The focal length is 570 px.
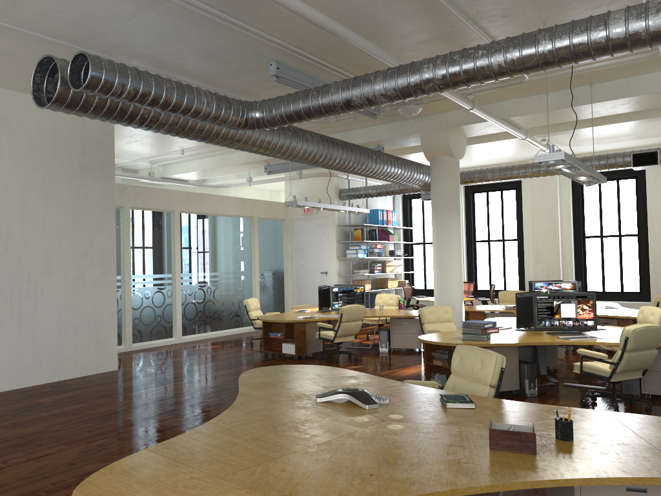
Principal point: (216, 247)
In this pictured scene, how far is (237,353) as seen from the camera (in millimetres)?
11370

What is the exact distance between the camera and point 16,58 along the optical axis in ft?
23.8

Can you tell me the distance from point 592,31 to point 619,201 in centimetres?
1242

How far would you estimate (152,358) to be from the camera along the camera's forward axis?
10950mm

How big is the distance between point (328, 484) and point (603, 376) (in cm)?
550

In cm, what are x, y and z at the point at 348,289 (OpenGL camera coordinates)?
(268, -84, -1161)

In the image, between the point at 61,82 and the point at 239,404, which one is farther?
the point at 61,82

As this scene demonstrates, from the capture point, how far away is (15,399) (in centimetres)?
778

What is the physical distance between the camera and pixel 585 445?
3.17m

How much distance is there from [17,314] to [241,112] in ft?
14.9

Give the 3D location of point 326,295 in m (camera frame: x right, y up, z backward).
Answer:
(2.31, -1.00, -12.01)

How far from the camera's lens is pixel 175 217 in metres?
13.1

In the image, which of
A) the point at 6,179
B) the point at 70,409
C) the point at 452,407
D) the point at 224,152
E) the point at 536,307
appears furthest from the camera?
the point at 224,152

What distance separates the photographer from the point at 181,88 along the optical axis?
592 cm

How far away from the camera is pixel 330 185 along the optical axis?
15.6 metres

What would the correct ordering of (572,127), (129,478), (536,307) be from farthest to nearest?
(572,127) → (536,307) → (129,478)

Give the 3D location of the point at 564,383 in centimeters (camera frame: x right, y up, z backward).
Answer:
(487, -189, -801)

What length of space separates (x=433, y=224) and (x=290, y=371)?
21.3ft

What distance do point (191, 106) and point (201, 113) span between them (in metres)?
0.18

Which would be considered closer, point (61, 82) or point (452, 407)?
point (452, 407)

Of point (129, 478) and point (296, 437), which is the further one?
point (296, 437)

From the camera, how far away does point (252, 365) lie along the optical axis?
33.0ft

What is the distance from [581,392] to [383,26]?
5.38 m
